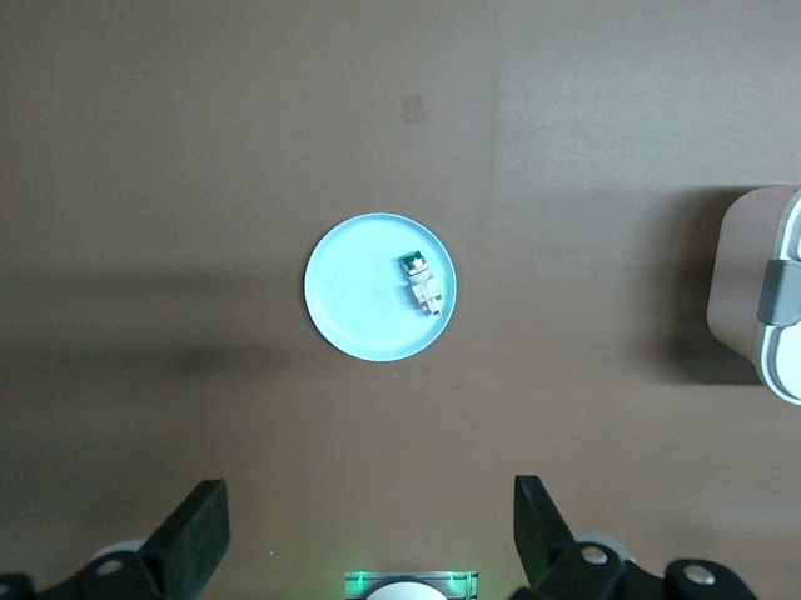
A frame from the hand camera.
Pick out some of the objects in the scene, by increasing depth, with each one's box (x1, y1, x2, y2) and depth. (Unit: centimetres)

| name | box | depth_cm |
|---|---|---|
| white plastic container | [707, 188, 801, 405] | 49.6 |
| light blue plate | [304, 214, 457, 361] | 60.6 |

